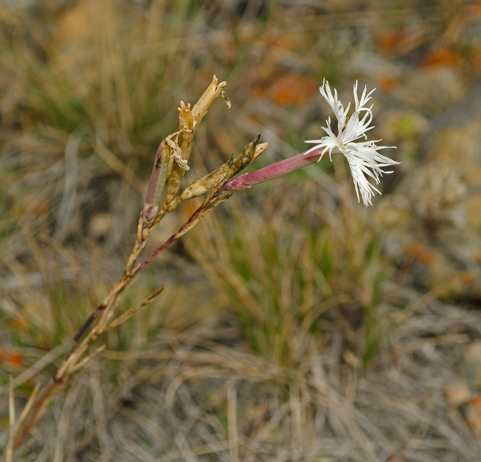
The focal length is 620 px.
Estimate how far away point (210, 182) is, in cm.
14.5
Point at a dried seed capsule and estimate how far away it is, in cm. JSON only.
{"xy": [156, 183], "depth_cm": 14.7}
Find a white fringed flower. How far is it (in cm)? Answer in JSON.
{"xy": [348, 145], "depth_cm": 14.3}
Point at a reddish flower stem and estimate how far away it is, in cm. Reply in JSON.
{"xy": [273, 170], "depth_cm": 14.0}
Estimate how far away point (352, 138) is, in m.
0.142
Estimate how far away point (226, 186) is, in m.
0.146
